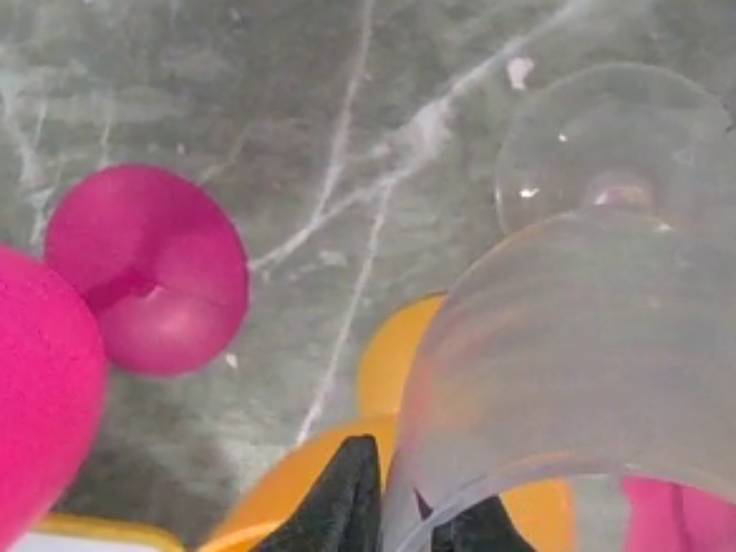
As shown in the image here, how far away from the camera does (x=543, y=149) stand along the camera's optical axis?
12.05 inches

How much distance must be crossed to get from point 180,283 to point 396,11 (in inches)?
4.63

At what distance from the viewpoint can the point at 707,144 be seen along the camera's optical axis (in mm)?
293

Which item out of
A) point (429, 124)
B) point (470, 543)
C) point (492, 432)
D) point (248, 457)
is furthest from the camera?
point (248, 457)

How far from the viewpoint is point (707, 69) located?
0.295 m

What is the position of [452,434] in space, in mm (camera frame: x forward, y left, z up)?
(125, -11, -20)

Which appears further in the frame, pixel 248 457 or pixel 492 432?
pixel 248 457

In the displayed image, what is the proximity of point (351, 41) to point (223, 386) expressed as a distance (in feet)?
0.424

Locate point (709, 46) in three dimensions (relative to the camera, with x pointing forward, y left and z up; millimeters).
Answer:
(294, -102, 69)

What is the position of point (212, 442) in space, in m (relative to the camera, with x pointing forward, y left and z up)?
(0.367, 0.056, -0.061)

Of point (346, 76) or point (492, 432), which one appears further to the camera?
point (346, 76)

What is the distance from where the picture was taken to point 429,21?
312 millimetres

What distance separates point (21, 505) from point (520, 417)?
135mm

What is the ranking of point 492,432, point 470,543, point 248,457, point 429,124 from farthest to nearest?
1. point 248,457
2. point 429,124
3. point 492,432
4. point 470,543

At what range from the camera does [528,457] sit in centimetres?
11.3

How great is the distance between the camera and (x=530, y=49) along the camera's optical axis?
1.005 ft

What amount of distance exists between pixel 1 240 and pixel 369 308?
13.5 centimetres

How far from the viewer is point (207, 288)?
348 mm

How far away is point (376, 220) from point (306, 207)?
24 mm

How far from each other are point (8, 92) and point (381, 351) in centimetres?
15.3

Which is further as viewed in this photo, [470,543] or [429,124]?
[429,124]

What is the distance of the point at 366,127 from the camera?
1.065ft

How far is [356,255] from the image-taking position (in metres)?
0.336
